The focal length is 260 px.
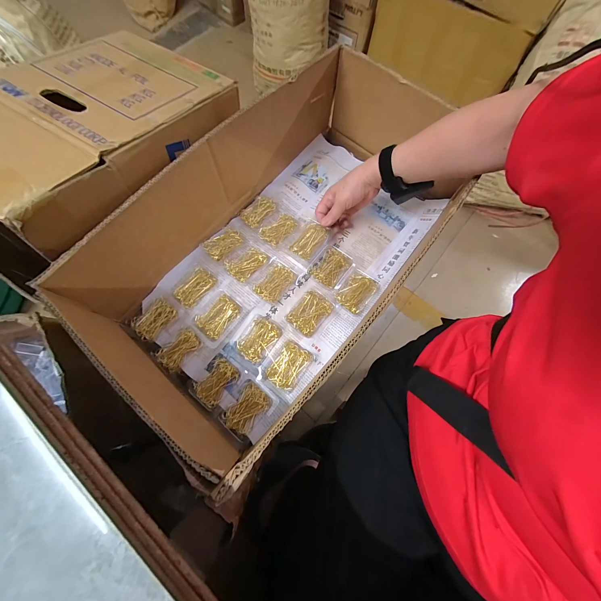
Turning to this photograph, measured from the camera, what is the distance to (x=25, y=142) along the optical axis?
0.392 metres

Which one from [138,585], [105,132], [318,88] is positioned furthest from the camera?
[318,88]

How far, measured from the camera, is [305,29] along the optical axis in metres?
1.121

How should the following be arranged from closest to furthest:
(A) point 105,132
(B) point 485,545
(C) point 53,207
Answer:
(B) point 485,545
(C) point 53,207
(A) point 105,132

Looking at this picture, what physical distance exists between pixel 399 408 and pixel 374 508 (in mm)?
119

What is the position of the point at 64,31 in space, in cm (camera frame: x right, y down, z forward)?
(-70.1, -80.0, 78.7)

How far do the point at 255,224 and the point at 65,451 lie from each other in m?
0.429

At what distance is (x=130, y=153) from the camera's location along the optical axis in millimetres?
416

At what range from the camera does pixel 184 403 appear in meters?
0.397

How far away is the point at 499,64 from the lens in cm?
97.3

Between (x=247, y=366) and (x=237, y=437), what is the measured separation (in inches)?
4.27

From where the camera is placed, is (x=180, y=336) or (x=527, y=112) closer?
(x=527, y=112)

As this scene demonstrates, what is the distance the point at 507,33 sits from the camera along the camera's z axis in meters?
0.880

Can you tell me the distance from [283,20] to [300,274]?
1271mm

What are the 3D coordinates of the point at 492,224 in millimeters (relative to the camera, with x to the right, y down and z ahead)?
(877, -347, 1206)

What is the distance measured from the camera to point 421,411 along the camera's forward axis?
0.300 m

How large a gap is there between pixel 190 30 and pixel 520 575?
261.9 cm

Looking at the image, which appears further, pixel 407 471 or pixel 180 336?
pixel 180 336

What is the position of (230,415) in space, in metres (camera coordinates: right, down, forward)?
(-0.109, 0.180, 0.416)

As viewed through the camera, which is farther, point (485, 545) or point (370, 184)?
point (370, 184)

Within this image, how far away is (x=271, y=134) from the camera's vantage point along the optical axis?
18.00 inches

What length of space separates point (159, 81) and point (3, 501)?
2.090 ft

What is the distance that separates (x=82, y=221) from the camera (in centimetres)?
40.4
